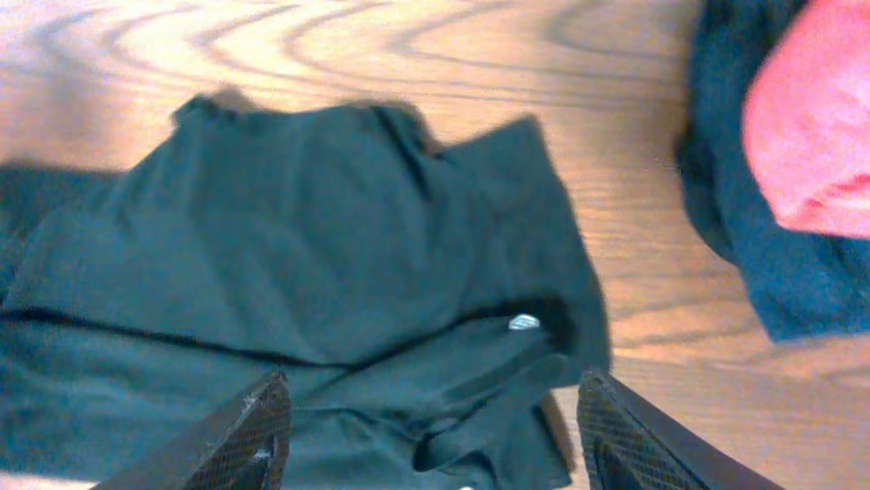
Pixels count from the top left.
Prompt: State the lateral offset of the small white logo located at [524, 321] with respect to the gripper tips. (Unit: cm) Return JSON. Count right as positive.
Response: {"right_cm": 6.4}

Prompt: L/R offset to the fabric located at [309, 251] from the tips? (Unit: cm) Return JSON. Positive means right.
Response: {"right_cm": -10.5}

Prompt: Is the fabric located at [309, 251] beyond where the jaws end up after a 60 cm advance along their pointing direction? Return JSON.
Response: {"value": false}

